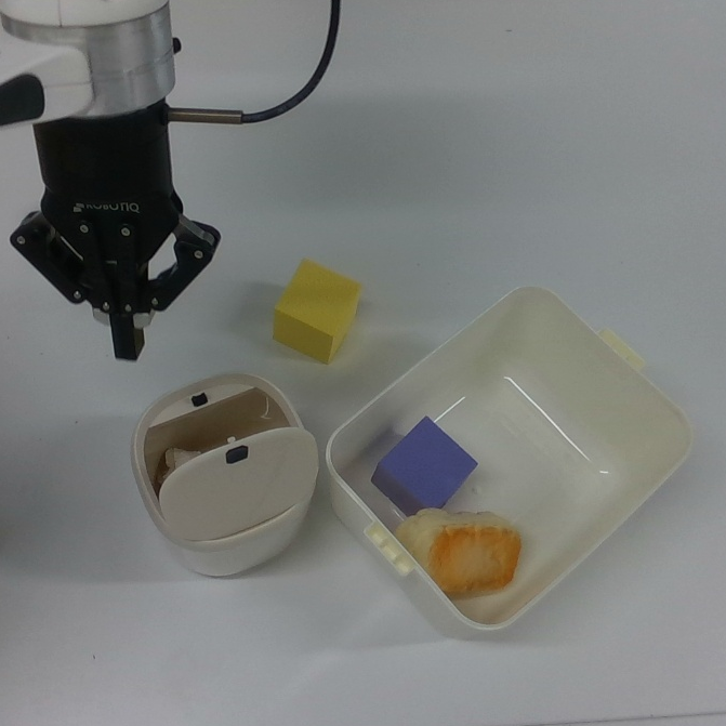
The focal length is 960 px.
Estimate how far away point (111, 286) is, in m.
0.60
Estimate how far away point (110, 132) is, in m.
0.51
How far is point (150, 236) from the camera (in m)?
0.57
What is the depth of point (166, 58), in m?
0.51
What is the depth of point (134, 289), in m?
0.60
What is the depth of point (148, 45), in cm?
49.3
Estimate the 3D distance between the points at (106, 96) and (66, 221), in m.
0.11
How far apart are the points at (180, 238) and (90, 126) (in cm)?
9.2
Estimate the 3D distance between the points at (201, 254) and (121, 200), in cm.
6.1
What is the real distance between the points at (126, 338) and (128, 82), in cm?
18.5
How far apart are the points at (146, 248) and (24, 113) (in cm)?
12.3
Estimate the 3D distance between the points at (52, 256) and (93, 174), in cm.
8.8
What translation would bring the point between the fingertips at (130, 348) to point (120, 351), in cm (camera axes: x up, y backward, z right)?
-0.1, 1.2, -0.4
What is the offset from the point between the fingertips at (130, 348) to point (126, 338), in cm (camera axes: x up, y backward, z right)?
0.7, 1.9, 0.0
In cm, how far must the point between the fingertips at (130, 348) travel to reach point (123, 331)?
2.3
